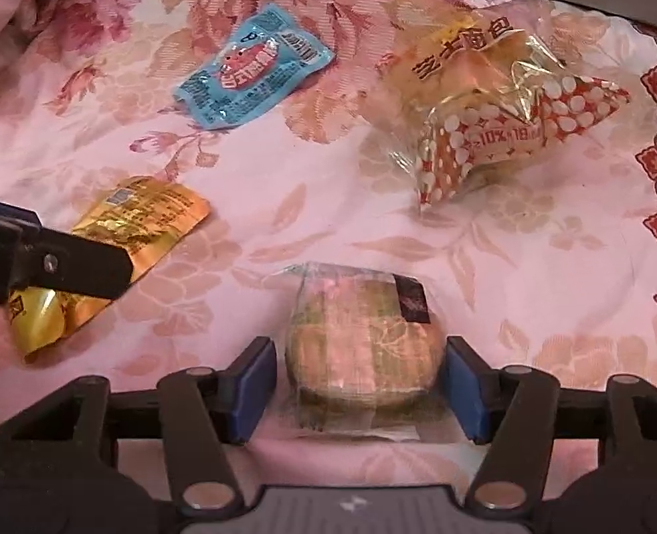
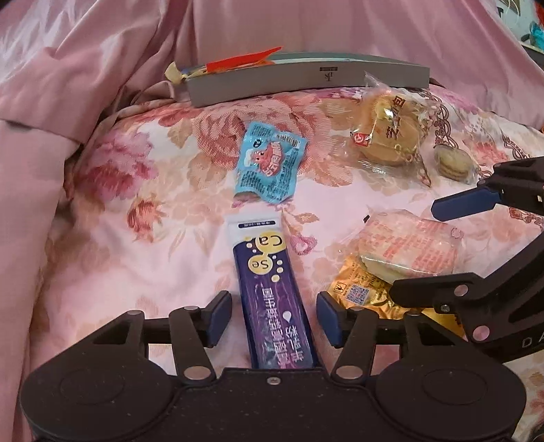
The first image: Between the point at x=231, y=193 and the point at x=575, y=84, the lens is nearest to the point at x=575, y=84.
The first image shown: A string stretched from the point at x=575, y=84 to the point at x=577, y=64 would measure 8 centimeters.
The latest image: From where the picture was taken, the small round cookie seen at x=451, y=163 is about 23 centimeters away.
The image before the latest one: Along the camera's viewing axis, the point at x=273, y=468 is 13 centimeters out.
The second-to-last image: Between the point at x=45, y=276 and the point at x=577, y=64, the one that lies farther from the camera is the point at x=577, y=64.
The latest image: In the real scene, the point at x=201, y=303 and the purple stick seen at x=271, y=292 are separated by 5 centimeters, point to point.
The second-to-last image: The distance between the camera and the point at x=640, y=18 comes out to 23 centimeters.
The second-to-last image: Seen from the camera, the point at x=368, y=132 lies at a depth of 25 centimeters.
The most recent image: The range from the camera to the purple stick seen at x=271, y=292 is 14 centimeters.
